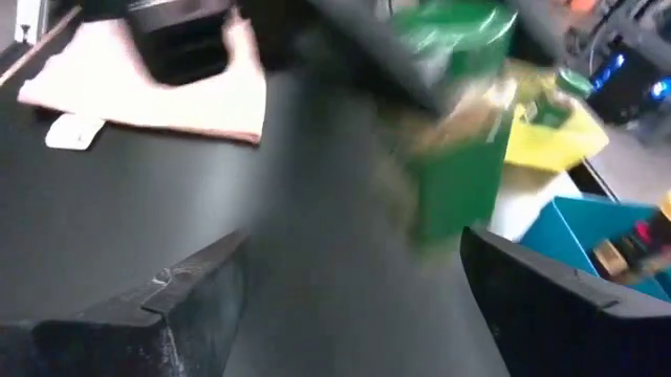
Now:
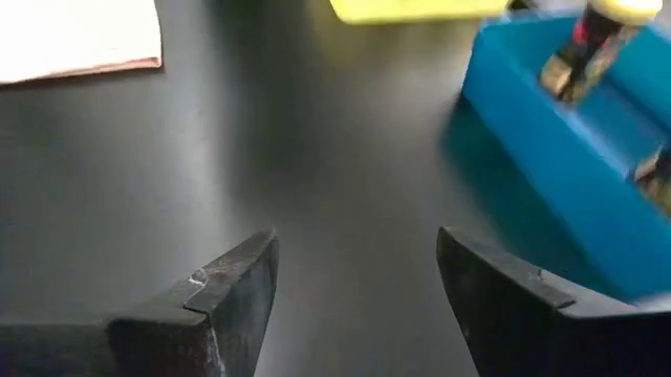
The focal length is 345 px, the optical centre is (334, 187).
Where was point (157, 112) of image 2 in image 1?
[248, 187]
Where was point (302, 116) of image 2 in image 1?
[372, 228]
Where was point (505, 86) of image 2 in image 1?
[566, 260]
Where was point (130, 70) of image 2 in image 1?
[232, 139]
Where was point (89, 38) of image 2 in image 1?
[208, 102]
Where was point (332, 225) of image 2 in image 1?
[382, 350]
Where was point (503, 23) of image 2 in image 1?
[574, 197]
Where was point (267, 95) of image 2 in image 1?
[345, 198]
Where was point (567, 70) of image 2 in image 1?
[622, 257]
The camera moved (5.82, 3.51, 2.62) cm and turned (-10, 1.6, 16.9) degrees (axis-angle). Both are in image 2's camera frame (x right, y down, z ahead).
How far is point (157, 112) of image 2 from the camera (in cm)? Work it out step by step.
Match in image 1: (248, 187)
Lens distortion: small
With the camera's turn undone = (248, 187) rotated by (10, -1.6, -16.9) degrees = (232, 154)
Disparity in x = 232 - 157 = 75 px
Pixels from centre = 232 - 334 = -102 px
Depth = (focal length · move right - pixels from centre · move ahead) / disparity = (345 · 5.82 - (-102) · 2.62) / 75 = (2007.9 - (-267.24)) / 75 = 2275.14 / 75 = 30.3 cm
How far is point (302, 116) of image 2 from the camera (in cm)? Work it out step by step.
Match in image 1: (372, 228)
Lens distortion: small
With the camera's turn undone = (372, 228) rotated by (10, -1.6, -16.9) degrees = (364, 157)
Disparity in x = 364 - 302 = 62 px
Pixels from centre = 364 - 334 = 30 px
Depth = (focal length · move right - pixels from centre · move ahead) / disparity = (345 · 5.82 - 30 · 2.62) / 62 = (2007.9 - 78.6) / 62 = 1929.3 / 62 = 31.1 cm
